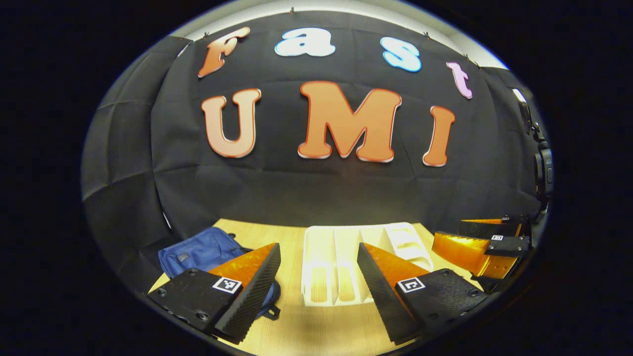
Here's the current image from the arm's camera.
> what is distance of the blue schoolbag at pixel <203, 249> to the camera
Estimated at 39.4 centimeters.
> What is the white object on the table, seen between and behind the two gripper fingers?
It is a white tray divided into compartments.
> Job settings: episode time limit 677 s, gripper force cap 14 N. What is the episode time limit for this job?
The episode time limit is 677 s.
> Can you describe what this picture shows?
A fisheye view shows two gripper fingers over a light wooden table with a white compartment tray and a blue fabric item, in front of a black backdrop with large colourful letters.
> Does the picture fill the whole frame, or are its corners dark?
The corners are dark, because the wide fisheye view is surrounded by black.
